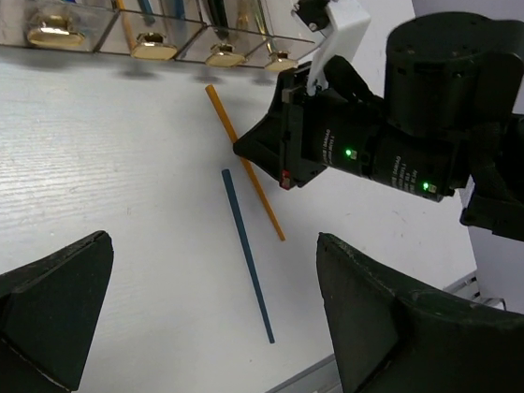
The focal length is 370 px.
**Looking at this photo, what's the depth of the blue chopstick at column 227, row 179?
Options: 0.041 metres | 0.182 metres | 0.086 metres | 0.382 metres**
0.382 metres

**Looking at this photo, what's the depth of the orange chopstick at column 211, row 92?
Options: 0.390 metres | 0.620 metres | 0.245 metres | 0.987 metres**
0.390 metres

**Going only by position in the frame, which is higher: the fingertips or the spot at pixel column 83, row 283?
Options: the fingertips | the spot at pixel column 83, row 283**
the fingertips

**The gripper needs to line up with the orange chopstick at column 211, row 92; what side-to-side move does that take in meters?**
0.012 metres to the left

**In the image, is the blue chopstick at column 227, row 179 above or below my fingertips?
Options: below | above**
above

